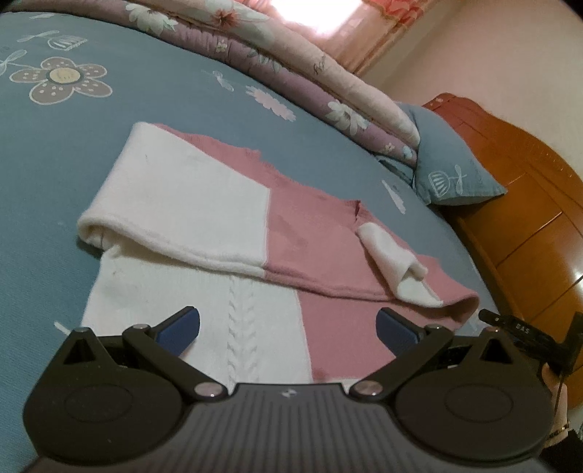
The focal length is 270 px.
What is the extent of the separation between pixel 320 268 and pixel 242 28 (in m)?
0.732

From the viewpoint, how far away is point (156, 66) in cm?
37.8

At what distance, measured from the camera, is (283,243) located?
0.243 metres

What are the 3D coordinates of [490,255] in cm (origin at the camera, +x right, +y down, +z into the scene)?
(76.6, 3.4, 82.0)

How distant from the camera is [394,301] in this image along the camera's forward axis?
31.1 centimetres

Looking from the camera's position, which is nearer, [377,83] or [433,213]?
[433,213]

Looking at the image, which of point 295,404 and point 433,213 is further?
point 433,213

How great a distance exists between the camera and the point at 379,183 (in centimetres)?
66.1

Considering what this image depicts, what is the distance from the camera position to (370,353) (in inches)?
8.90

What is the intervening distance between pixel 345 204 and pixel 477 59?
6.249 feet

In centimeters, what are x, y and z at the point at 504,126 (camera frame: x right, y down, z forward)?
(110.2, -61.6, 95.0)

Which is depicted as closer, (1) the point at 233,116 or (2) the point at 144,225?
(2) the point at 144,225

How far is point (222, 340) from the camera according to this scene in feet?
0.509

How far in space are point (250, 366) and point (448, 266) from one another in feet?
2.068

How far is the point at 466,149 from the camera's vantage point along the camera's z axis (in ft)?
3.023

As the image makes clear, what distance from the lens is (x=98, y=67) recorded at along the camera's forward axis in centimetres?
26.9

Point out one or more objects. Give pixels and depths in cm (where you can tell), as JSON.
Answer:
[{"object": "blue flowered bed sheet", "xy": [146, 91], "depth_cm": 29.9}, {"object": "white cuff", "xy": [397, 262], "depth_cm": 30.4}, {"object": "blue pillow", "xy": [448, 171], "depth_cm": 87.4}, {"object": "wooden headboard", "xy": [528, 226]}]

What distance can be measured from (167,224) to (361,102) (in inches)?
33.61
